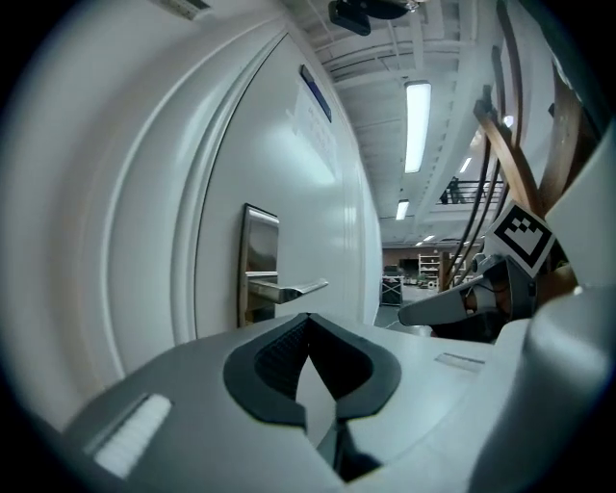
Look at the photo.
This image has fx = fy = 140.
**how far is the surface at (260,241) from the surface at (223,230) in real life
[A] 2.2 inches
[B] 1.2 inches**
A

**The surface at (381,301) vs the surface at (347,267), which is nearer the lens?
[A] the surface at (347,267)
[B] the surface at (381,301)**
A

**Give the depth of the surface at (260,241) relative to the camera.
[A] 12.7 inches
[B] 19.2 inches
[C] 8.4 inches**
C

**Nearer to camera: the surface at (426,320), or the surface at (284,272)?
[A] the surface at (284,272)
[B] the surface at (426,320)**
B

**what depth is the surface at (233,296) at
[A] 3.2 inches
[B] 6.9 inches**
B

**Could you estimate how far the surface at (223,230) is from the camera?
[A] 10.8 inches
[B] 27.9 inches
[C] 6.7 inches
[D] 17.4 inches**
C

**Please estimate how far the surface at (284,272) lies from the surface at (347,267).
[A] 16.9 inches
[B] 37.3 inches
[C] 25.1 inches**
A

